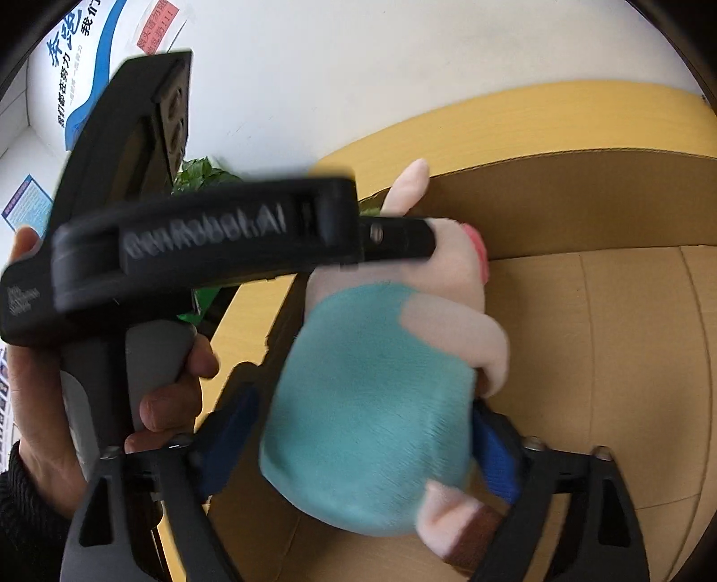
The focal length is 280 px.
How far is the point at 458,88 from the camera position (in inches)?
17.27

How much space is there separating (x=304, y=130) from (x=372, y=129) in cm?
20.3

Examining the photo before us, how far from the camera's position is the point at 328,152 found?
72.5 cm

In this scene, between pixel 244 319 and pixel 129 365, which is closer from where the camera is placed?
pixel 129 365

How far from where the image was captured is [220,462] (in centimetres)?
7.6

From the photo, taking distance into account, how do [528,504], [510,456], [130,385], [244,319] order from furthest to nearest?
[244,319]
[130,385]
[510,456]
[528,504]

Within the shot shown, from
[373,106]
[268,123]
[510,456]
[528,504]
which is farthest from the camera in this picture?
[268,123]

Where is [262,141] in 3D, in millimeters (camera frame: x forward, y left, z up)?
(727, 294, 534)

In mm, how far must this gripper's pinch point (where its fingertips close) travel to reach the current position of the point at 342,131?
740

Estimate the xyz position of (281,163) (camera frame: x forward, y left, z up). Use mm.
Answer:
(803, 243, 480)

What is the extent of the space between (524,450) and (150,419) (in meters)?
0.149

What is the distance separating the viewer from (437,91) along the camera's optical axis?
18.29 inches

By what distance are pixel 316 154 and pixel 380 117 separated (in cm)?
24.6

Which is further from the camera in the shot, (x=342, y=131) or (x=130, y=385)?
(x=342, y=131)

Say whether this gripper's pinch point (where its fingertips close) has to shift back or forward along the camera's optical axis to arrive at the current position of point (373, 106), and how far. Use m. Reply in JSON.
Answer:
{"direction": "forward", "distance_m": 0.426}

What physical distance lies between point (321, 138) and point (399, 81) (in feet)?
0.973

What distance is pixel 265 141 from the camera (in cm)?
72.7

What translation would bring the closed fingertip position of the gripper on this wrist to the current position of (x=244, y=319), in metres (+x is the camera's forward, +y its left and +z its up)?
(0.209, 0.145, 0.021)

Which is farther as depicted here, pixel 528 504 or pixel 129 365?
pixel 129 365

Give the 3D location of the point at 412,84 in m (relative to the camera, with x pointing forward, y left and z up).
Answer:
(0.470, -0.135, 0.517)

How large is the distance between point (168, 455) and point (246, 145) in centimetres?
95.2

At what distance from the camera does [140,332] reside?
96 mm

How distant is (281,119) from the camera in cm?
64.5

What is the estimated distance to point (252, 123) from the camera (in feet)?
2.194

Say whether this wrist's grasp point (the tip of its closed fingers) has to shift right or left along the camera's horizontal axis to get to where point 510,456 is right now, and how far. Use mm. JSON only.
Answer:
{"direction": "right", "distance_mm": 47}

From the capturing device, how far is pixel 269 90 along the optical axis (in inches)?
21.87

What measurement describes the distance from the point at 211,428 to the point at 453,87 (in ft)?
2.318
